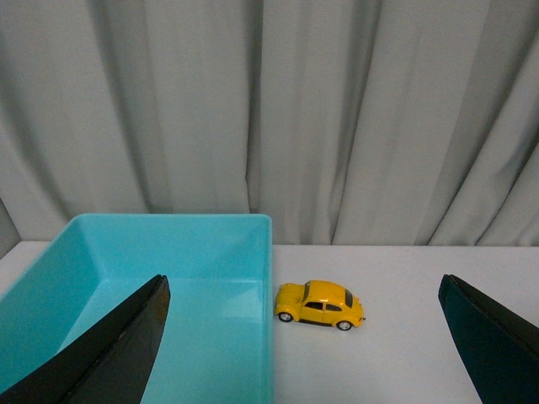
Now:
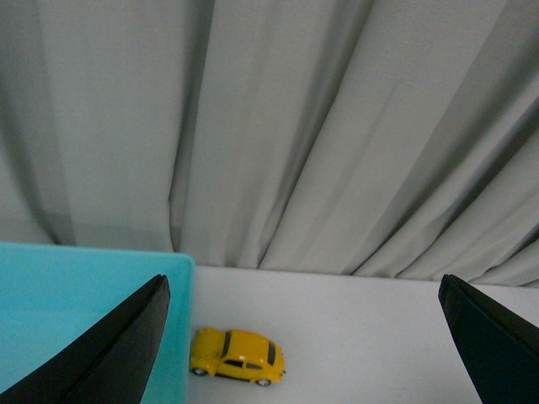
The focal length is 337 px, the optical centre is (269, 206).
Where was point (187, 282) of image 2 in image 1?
[266, 239]
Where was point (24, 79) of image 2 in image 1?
[139, 96]
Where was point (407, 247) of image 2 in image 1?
[477, 204]
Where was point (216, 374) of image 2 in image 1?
[300, 320]
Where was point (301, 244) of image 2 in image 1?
[367, 211]
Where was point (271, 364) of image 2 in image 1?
[349, 306]
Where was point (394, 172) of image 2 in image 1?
[440, 121]
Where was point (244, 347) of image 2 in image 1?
[322, 291]
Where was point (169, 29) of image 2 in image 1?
[232, 32]
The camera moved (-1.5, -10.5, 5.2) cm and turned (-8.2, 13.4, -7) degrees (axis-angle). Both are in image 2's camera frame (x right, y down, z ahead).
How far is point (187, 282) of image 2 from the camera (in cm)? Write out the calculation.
Match in image 1: (266, 239)
Lens distortion: small
Corrected for the turn = (266, 239) rotated by (8.2, -13.4, 7) degrees = (185, 185)
Shift in y = 185 − 282 = -97 px
Pixels from centre = 185 − 206 = -21 px
Depth = (focal length × move down − pixels from centre × move ahead) ÷ shift = (337 × (-10.5) − (-21) × 5.2) ÷ (-97) = (-3538.5 − (-109.2)) ÷ (-97) = -3429.3 ÷ (-97) = 35.4 cm
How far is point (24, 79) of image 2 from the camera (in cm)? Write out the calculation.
Match in image 1: (139, 96)
Lens distortion: small
Corrected for the turn = (139, 96) rotated by (8.2, -13.4, 7) degrees = (46, -4)
Shift in y = -4 − 79 = -83 px
Pixels from centre = -4 − 206 = -210 px
Depth = (focal length × move down − pixels from centre × move ahead) ÷ shift = (337 × (-10.5) − (-210) × 5.2) ÷ (-83) = (-3538.5 − (-1092)) ÷ (-83) = -2446.5 ÷ (-83) = 29.5 cm
